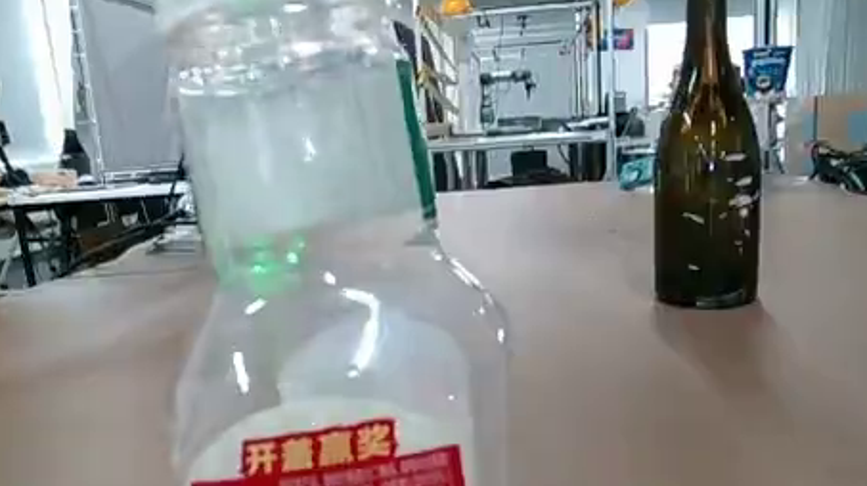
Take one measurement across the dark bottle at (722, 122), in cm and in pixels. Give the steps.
True span ≈ 6.9 cm
Edge pixels: (665, 122), (753, 122)
Span in pixels = 753 − 665 = 88 px
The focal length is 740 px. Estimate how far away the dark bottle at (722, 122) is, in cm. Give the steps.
Depth = focal length × true span / span in pixels = 740 × 6.9 / 88 = 58.0 cm
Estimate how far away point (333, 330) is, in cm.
11.2
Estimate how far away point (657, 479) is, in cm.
34.0
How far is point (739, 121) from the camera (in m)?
0.595
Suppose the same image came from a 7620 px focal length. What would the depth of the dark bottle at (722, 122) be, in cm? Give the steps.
Depth = focal length × true span / span in pixels = 7620 × 6.9 / 88 = 597.5 cm
